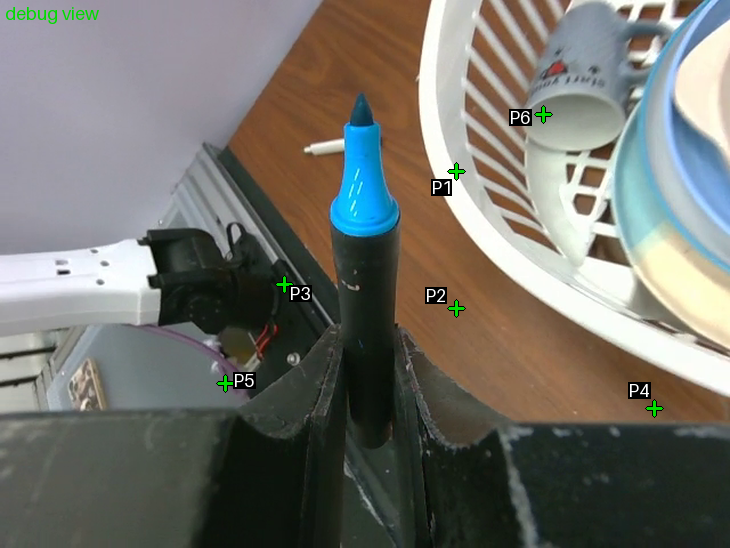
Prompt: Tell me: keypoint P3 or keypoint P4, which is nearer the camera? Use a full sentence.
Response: Between keypoint P3 and keypoint P4, the one more in the foreground is keypoint P4.

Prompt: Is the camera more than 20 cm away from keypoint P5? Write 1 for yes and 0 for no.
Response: 1

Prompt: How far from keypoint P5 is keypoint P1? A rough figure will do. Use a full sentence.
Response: The actual distance between keypoint P1 and keypoint P5 is close to 42 cm.

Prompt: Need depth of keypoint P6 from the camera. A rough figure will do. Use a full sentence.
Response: Keypoint P6 is at a depth of 32 cm.

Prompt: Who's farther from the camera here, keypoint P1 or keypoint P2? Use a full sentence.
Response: Measured from the camera, the farther of keypoint P1 and keypoint P2 is keypoint P2.

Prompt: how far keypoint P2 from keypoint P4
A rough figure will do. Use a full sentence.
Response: Keypoint P2 and keypoint P4 are 16 cm apart.

